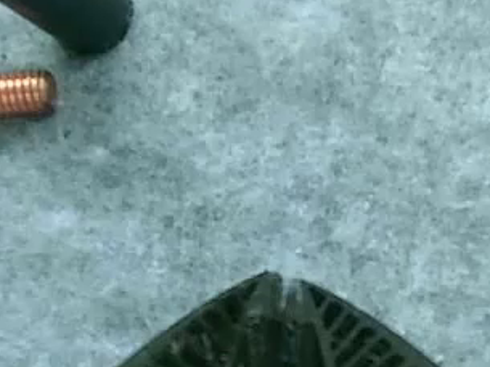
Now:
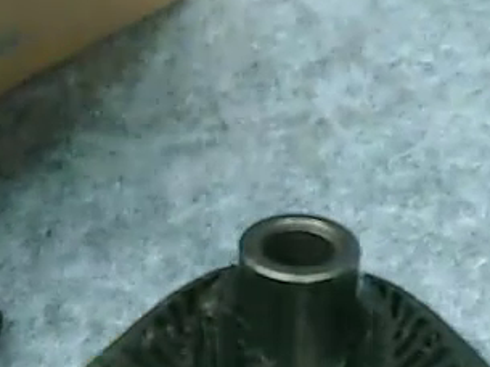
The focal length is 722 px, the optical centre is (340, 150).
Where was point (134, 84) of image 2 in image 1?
out of view
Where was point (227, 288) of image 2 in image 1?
on the gripper
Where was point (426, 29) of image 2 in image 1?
out of view
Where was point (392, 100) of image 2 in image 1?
out of view
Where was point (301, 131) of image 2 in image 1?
out of view
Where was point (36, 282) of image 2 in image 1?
out of view
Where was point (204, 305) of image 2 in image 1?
on the gripper
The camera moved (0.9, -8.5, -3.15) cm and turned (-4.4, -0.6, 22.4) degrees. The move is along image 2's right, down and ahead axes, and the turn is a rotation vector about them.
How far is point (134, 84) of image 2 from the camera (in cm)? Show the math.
In image 1: out of view, so can't triangulate
Estimated depth ≈ 18.4 cm
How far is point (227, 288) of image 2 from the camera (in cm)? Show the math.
In image 1: it moves with the camera, so can't triangulate
Estimated depth ≈ 11.9 cm
